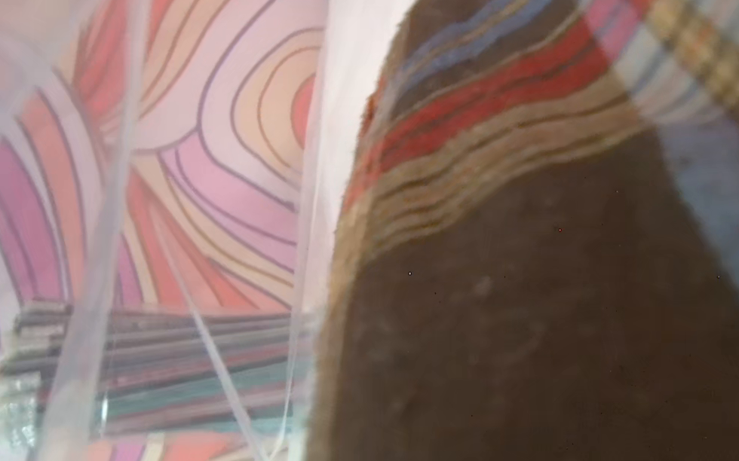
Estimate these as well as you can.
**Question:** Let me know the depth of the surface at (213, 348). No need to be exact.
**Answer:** 0.36 meters

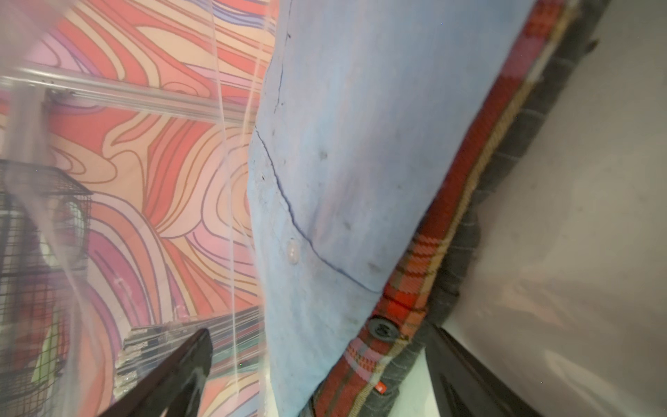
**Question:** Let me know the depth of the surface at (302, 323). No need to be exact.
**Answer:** 0.12 meters

